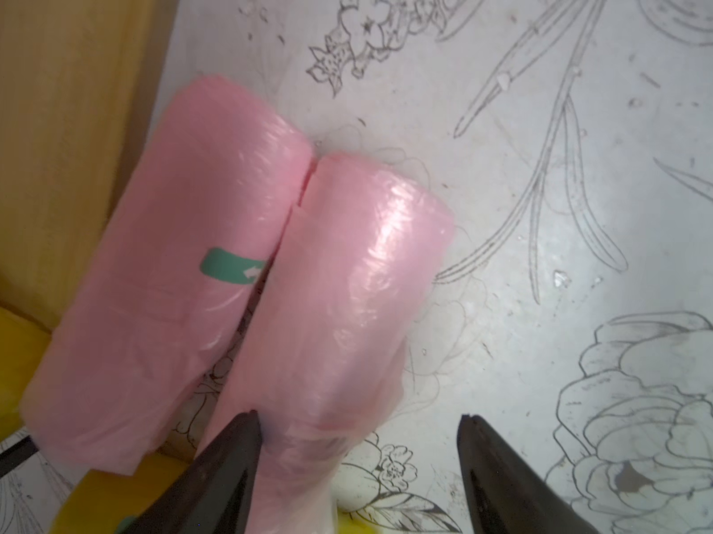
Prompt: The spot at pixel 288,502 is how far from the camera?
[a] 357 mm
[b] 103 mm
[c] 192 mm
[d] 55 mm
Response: [b]

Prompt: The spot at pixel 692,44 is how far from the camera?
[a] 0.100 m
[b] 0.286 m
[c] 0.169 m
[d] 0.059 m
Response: [a]

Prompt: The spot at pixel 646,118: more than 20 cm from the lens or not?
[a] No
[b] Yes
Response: [a]

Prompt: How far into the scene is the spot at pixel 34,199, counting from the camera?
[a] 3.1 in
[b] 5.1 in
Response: [b]

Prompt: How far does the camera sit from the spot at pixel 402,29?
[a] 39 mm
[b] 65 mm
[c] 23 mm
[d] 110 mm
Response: [d]

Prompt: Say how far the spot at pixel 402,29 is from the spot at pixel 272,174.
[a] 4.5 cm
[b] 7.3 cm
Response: [b]

